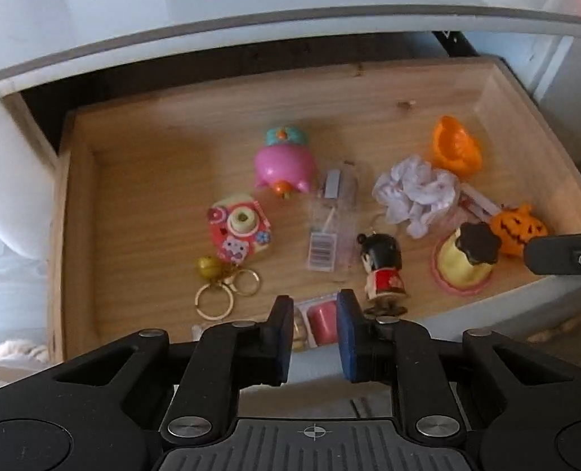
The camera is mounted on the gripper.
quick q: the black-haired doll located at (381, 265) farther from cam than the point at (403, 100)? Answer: no
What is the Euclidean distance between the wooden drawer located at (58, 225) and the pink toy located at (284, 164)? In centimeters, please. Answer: 17.7 cm
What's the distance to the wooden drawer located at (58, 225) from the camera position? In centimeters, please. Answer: 26.6 cm
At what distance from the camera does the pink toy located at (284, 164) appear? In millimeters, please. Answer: 325 mm
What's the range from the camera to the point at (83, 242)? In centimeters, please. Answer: 29.8 cm
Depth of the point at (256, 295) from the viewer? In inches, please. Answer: 12.0 in
